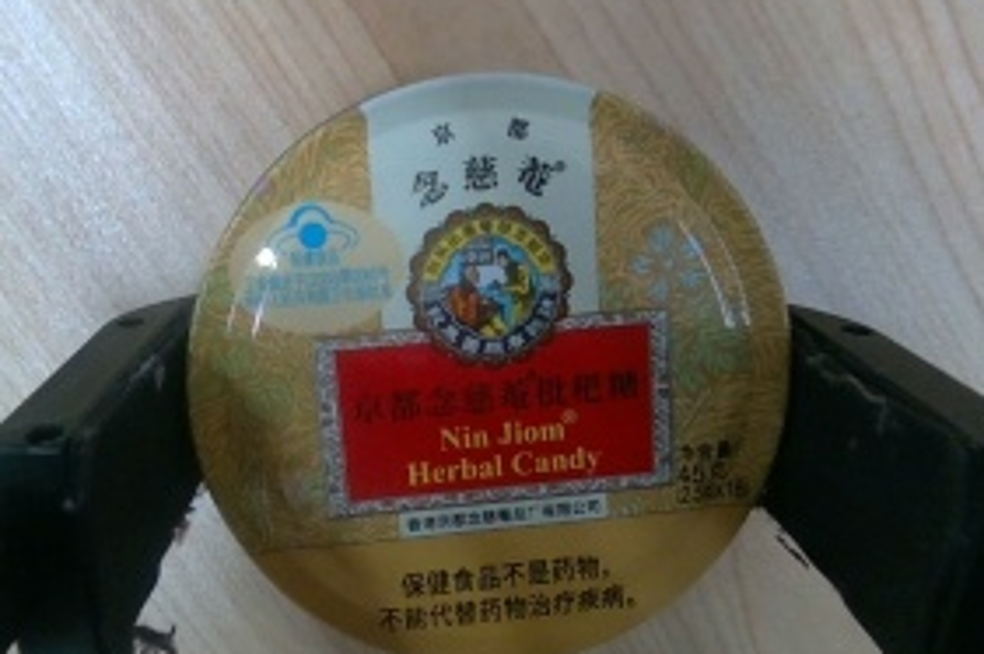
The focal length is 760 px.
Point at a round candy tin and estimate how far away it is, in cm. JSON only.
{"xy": [492, 327], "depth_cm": 7.8}
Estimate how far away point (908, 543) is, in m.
0.07
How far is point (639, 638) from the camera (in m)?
0.12
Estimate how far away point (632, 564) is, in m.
0.08
